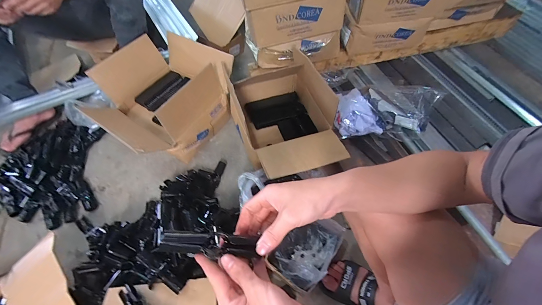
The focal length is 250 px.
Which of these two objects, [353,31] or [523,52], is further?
[523,52]

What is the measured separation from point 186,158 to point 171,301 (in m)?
0.48

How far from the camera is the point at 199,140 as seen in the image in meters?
0.91

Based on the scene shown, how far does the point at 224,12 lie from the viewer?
1133 mm

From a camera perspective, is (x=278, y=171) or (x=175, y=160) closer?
(x=278, y=171)

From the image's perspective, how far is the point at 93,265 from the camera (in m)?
0.69

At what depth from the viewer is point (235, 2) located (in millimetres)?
1089

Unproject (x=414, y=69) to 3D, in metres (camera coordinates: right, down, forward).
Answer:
(0.624, -0.362, 1.085)

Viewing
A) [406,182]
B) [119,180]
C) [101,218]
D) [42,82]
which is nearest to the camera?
[406,182]

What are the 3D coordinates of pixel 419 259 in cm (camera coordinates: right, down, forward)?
(26.0, 18.7, 43.7)

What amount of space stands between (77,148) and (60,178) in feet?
0.41

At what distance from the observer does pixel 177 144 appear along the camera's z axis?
0.85m

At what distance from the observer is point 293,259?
742 millimetres

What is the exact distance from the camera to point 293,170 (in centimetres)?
72.4

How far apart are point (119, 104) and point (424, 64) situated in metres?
1.26

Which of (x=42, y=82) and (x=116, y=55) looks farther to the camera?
(x=42, y=82)

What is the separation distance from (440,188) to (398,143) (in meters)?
0.56

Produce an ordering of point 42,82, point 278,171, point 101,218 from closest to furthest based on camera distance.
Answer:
point 278,171 → point 101,218 → point 42,82

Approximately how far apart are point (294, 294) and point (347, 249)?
0.20 metres

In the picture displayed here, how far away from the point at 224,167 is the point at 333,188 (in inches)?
25.16

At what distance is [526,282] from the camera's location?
10.11 inches

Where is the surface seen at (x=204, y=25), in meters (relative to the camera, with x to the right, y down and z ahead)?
(-0.326, -0.618, 1.221)

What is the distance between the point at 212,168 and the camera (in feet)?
3.00
